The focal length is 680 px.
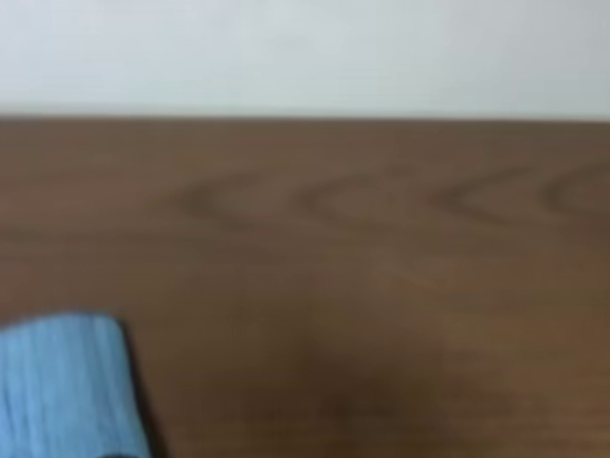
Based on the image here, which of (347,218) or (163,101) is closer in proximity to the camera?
(347,218)

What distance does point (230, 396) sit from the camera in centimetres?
42.4

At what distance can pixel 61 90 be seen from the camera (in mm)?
604

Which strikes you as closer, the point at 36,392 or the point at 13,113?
the point at 36,392

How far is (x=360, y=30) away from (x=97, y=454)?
0.39 metres

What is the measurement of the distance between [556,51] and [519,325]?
287 mm

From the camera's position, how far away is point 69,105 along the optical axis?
2.012 ft

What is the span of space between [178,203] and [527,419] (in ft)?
0.96

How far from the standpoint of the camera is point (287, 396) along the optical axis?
0.42 m

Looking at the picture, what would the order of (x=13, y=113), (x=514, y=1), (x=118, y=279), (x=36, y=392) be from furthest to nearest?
(x=13, y=113)
(x=514, y=1)
(x=118, y=279)
(x=36, y=392)

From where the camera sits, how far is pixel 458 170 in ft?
1.87

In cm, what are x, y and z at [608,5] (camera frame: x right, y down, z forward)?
(27.4, -20.5, 57.9)

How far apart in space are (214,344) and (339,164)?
19.3 cm

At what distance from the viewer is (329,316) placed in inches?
18.34

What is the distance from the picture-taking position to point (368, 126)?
603mm

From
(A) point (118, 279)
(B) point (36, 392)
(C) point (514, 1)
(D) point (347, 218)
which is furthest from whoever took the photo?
(C) point (514, 1)

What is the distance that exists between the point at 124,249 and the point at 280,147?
0.15m

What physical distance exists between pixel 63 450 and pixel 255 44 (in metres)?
0.36

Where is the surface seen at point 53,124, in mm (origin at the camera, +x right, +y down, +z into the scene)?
(-190, -81, 580)

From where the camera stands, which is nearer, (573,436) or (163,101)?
(573,436)

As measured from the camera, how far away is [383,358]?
44.3 cm

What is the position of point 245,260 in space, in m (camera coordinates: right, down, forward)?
(-0.039, 0.022, 0.496)

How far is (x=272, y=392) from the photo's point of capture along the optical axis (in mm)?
426
